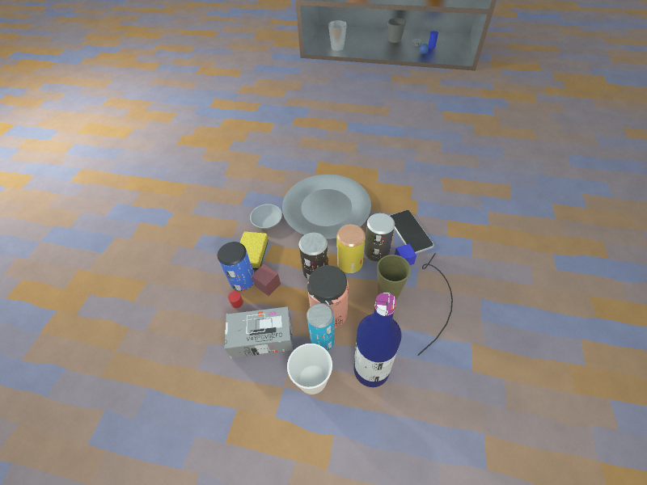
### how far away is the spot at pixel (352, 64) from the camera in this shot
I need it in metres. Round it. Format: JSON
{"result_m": 1.57}

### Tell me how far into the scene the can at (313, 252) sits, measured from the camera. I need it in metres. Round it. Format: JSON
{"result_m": 0.81}

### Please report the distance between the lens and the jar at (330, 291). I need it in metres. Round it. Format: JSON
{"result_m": 0.72}

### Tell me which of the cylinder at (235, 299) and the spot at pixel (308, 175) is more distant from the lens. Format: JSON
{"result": "spot at pixel (308, 175)"}

